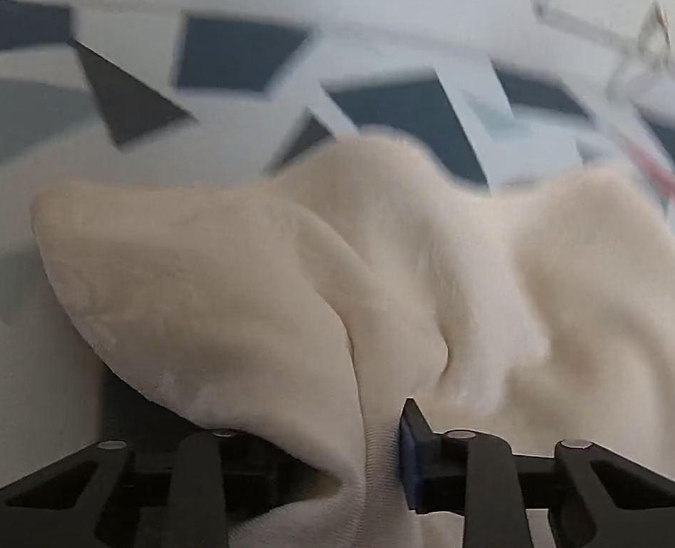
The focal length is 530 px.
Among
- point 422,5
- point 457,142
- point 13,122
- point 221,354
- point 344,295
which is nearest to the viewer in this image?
point 221,354

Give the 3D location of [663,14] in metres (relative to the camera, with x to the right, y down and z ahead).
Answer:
(0.335, -0.272, 0.425)

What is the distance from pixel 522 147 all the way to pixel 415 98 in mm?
90

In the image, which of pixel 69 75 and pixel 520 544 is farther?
pixel 69 75

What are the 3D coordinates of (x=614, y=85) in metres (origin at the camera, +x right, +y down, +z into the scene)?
(0.302, -0.208, 0.498)

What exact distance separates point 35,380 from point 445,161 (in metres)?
0.27

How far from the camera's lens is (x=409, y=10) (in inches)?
16.91

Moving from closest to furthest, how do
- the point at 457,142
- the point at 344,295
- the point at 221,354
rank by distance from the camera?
the point at 221,354, the point at 344,295, the point at 457,142

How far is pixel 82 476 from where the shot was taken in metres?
0.08

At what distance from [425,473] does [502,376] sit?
0.07 metres

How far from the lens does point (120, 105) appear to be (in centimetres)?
30.3

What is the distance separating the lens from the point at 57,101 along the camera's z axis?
294 millimetres

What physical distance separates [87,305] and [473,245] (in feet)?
0.42

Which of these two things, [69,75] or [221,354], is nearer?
[221,354]

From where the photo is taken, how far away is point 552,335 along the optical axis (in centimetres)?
17.7

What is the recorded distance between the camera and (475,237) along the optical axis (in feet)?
0.60

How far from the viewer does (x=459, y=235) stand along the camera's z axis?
7.12 inches

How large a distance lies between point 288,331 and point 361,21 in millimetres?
378

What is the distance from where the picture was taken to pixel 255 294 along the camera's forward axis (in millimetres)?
151

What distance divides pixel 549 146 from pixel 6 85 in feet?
1.34

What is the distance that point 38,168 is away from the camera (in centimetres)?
25.8

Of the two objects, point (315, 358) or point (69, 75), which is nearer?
point (315, 358)

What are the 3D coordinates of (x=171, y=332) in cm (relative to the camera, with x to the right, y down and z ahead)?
(-4.6, 1.6, 14.3)
